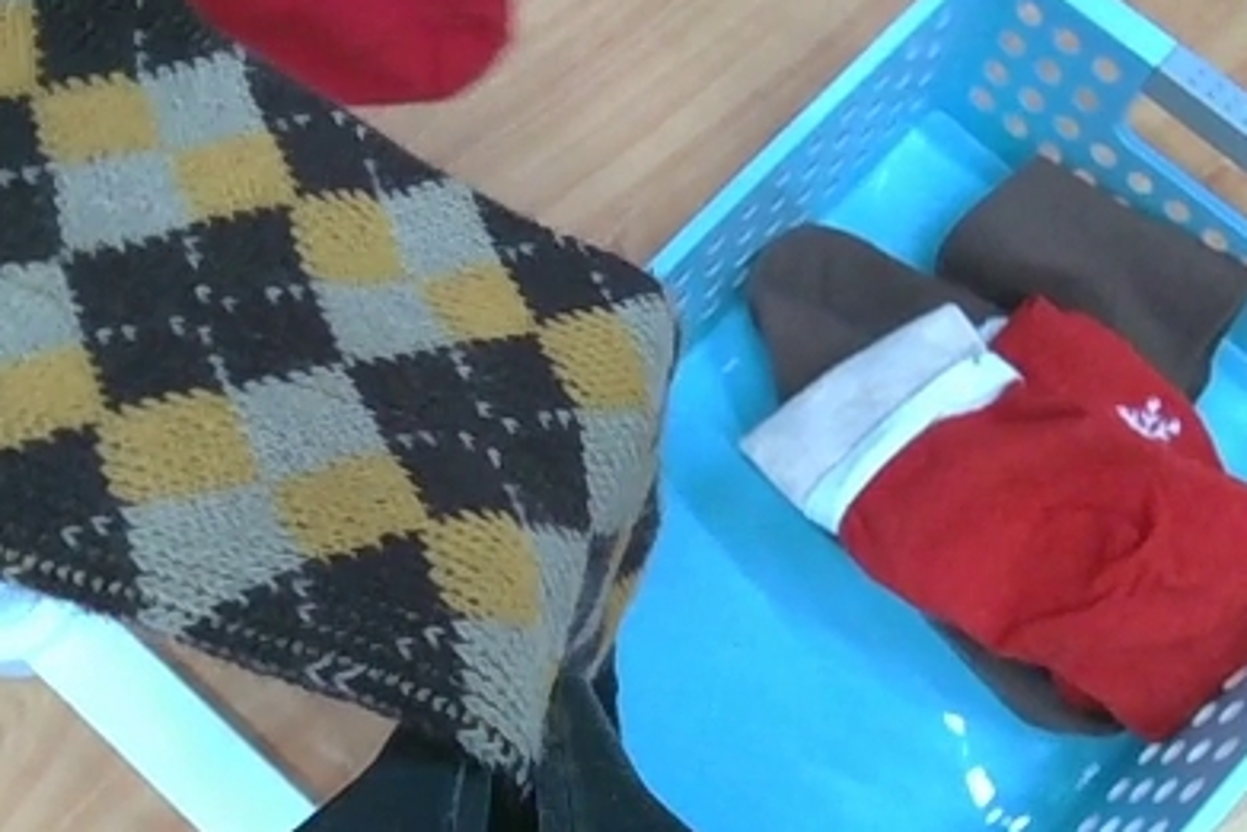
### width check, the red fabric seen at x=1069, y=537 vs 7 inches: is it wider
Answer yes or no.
no

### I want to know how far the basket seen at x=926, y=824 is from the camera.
16.9 inches

